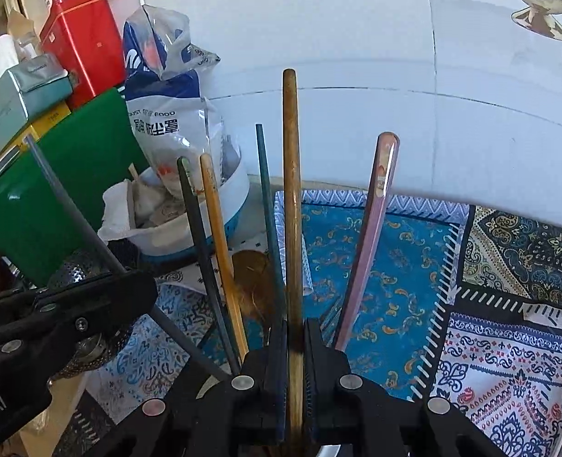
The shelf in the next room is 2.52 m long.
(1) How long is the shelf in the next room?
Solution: 2.52 m
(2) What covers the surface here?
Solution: A colorful cloth or covering with ornate patchwork-like patterns covers it.
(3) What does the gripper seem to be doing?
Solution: It seems to be picking up or placing a chopstick among other utensils.
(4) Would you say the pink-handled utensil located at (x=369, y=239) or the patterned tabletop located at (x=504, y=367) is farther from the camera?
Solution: The patterned tabletop
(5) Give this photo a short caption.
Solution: Robot gripper among upright chopsticks
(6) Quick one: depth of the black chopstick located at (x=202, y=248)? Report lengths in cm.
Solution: 15 cm
